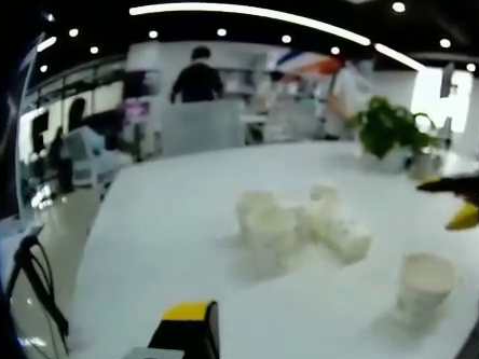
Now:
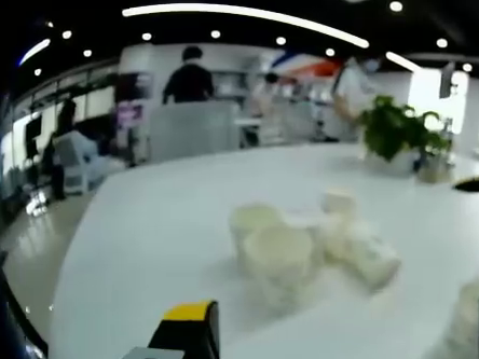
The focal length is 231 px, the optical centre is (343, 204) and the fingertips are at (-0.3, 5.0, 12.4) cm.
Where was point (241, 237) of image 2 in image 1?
[244, 213]
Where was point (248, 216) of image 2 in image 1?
[251, 199]
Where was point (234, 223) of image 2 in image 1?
[240, 203]
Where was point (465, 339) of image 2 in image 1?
[412, 301]
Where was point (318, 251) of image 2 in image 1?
[306, 230]
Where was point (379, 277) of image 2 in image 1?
[352, 252]
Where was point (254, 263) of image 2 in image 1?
[254, 235]
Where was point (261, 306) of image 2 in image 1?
[258, 270]
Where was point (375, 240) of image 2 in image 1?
[351, 221]
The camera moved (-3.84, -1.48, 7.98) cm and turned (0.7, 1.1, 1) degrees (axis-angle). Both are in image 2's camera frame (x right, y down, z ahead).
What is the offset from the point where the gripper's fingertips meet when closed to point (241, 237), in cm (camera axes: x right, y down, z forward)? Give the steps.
Same point in image 1: (244, 213)
Lens distortion: too large to triangulate
Depth ≈ 26.2 cm
Right of the camera ≈ -12.6 cm
Down from the camera ≈ 4.1 cm
Offset = (right, down, depth) - fingertips = (-12.6, 4.1, 26.2) - (-0.3, 5.0, 12.4) = (-12.3, -0.9, 13.8) cm
Would the fingertips close on that exact spot? no
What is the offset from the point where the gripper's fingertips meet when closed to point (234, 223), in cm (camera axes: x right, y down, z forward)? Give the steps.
Same point in image 1: (240, 203)
Lens distortion: too large to triangulate
Depth ≈ 26.8 cm
Right of the camera ≈ -13.8 cm
Down from the camera ≈ 2.4 cm
Offset = (right, down, depth) - fingertips = (-13.8, 2.4, 26.8) - (-0.3, 5.0, 12.4) = (-13.5, -2.6, 14.4) cm
Would the fingertips close on that exact spot? no
